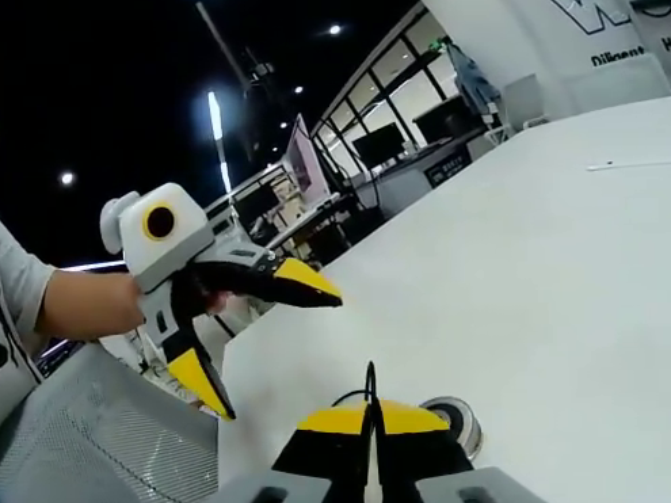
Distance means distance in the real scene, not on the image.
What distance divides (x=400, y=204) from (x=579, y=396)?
7.793ft

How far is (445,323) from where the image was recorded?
21.7 centimetres

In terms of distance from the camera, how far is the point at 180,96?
2.626 metres

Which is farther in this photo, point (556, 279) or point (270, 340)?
point (270, 340)

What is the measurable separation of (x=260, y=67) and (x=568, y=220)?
2.983 ft

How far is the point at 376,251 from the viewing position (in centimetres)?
52.7

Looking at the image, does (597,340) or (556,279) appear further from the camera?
(556,279)

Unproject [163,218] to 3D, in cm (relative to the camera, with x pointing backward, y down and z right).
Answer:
(-18.7, -2.6, -13.0)

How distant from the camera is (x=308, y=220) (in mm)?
723

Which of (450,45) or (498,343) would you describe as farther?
(450,45)

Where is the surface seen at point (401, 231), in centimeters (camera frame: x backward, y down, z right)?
(-54.6, -4.0, 12.8)

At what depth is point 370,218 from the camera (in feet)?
8.362

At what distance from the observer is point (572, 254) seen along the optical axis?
17.8 centimetres

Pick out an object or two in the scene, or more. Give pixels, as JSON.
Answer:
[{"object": "ring", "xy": [370, 383]}]

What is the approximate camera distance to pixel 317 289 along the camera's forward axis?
179 millimetres

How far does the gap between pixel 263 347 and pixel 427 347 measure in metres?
0.286

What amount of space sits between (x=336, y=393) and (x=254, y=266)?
0.123 m

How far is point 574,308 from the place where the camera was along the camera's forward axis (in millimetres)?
136
